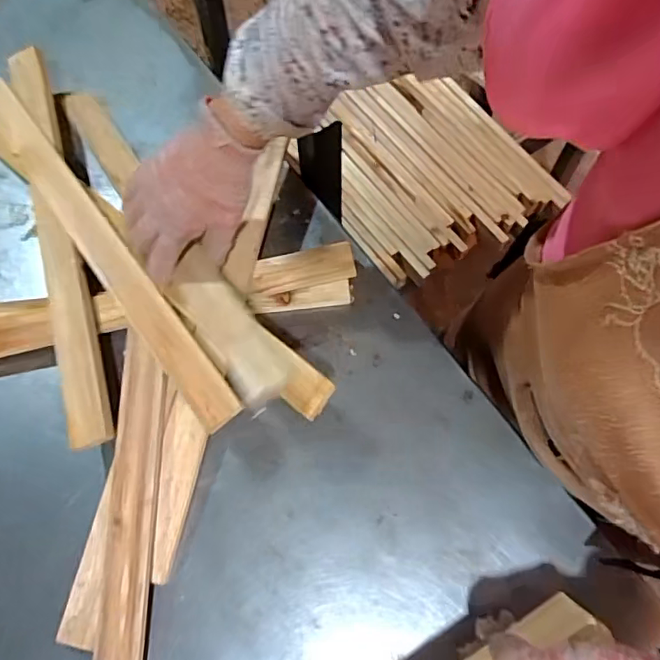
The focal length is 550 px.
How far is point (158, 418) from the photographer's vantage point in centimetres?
54.8

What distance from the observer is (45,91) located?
2.196ft

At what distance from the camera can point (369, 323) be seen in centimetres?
62.5

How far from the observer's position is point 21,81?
0.657 meters

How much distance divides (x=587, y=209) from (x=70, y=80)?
2.456 feet

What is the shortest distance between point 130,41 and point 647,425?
0.840m

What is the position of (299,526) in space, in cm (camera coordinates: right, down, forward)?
(-3.0, 19.8, 55.9)

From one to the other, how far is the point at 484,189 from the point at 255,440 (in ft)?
2.036

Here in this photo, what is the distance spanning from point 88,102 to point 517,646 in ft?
2.565

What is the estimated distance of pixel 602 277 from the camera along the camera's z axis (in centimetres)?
23.3

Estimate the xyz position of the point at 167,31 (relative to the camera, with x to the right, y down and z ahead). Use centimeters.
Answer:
(-23.7, -43.8, 78.8)

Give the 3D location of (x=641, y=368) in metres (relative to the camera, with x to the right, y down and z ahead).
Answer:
(0.126, 0.015, 0.221)

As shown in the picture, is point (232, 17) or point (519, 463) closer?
point (519, 463)

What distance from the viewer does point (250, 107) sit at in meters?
0.436

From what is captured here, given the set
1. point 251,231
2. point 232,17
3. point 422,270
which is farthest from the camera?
point 232,17

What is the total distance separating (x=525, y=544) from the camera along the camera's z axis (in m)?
0.550

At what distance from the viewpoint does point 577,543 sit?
548mm

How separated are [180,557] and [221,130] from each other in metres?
0.403

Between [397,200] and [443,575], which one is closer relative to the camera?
[443,575]

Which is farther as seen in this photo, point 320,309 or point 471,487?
point 320,309

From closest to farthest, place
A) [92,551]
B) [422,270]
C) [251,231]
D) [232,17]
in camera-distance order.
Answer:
[92,551]
[251,231]
[422,270]
[232,17]

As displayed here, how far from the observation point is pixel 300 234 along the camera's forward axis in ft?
2.210

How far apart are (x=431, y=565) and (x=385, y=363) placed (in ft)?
0.683
